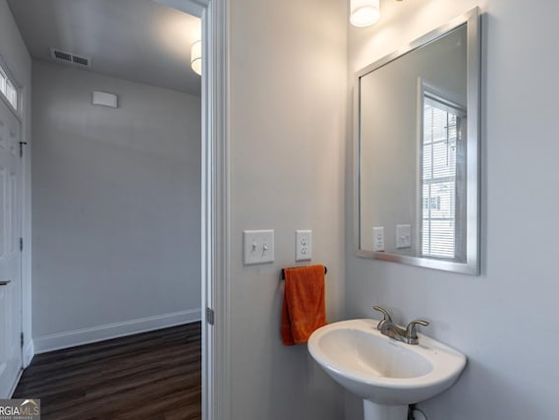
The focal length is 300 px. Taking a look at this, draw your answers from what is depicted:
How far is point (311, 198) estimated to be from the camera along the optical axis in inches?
55.2

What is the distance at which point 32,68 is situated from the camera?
9.04 feet

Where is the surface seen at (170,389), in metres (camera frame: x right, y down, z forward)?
(-0.81, 1.33, 2.24)

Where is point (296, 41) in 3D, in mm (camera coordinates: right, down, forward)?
(79, -770, 1351)

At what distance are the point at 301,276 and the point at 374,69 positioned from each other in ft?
3.32

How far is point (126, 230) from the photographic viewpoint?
10.5 feet

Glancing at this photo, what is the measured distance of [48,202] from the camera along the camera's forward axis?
2.84 m

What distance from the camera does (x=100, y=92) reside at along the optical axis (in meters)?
3.02

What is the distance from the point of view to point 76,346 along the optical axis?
2937 millimetres

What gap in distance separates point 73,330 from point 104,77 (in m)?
2.51

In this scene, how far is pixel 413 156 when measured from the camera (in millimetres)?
1234

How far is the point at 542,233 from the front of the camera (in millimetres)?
811

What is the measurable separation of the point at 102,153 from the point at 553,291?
3504 mm

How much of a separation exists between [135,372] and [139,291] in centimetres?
97

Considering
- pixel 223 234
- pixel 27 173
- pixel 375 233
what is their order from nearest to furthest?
pixel 223 234
pixel 375 233
pixel 27 173

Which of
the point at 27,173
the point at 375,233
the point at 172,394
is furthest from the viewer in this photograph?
the point at 27,173

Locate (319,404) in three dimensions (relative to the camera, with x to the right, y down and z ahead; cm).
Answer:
(19, 93, 140)

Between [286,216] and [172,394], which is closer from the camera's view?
[286,216]

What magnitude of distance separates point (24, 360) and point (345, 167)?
3.05 meters

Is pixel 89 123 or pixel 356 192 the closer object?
pixel 356 192

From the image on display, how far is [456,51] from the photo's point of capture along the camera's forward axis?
1032 mm

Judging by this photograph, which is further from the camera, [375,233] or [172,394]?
[172,394]

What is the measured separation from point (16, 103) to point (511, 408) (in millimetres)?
3385
